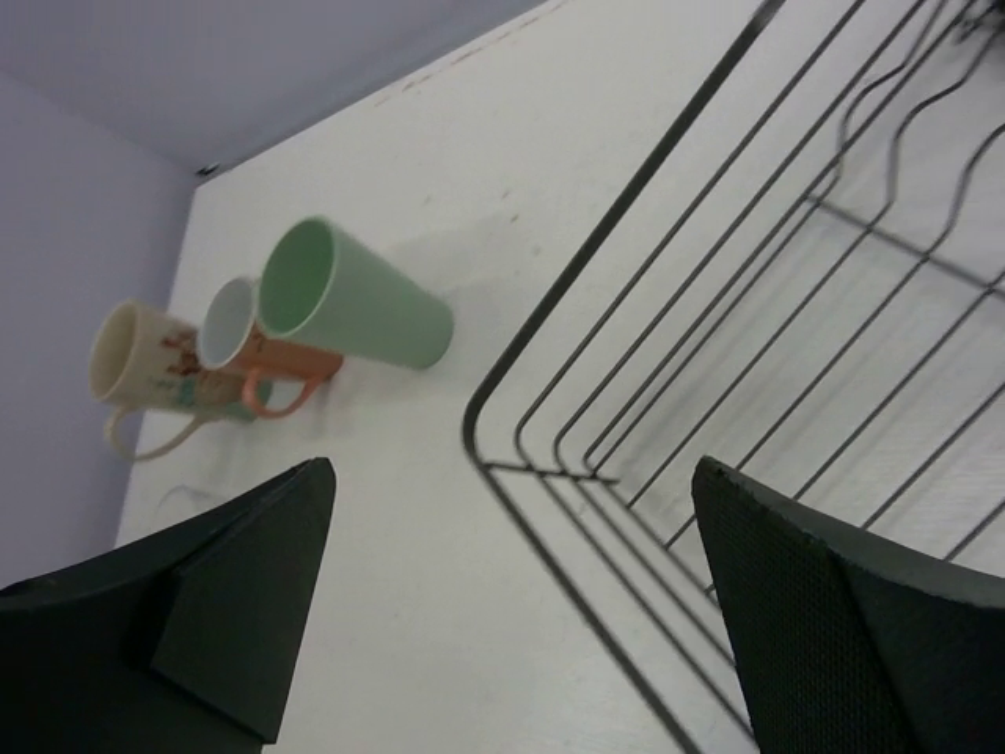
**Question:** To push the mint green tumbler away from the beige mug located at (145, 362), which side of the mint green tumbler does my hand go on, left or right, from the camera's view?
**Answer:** left

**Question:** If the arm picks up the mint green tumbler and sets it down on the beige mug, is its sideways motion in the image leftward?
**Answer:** yes

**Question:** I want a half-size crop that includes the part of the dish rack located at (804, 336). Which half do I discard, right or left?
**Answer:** left

